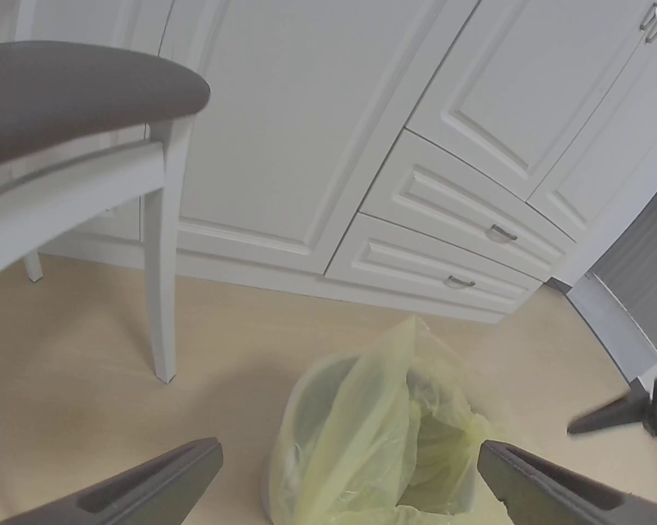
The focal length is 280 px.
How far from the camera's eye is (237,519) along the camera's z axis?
29.0cm

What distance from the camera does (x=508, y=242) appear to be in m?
0.698

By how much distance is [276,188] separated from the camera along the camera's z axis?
51.3 centimetres

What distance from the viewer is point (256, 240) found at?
57.9 cm

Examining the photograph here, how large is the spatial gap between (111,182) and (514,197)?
743 millimetres

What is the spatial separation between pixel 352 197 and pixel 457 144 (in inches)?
8.97

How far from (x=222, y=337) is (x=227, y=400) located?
13.4cm

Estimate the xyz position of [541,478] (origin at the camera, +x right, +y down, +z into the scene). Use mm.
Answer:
(56, 55, 49)

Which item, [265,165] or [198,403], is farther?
[265,165]

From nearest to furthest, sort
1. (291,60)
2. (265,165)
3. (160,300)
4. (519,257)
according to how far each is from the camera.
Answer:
(160,300), (291,60), (265,165), (519,257)

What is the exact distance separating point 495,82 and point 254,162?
45.3 centimetres

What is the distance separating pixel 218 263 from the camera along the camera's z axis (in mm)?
602

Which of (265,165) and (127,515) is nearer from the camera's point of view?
(127,515)

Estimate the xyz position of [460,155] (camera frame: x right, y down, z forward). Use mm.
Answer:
(253, -218, 517)

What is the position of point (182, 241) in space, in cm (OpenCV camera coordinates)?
(-29.1, -4.7, 54.1)

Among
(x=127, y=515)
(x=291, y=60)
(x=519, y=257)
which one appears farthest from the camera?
(x=519, y=257)

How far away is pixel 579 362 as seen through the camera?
3.746 feet

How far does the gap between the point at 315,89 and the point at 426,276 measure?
1.735 ft

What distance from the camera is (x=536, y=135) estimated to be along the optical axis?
1.655 feet

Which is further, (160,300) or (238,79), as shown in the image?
(238,79)

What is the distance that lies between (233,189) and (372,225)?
0.936 ft

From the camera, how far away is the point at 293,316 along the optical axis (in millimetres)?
648

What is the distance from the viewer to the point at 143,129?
0.396 m
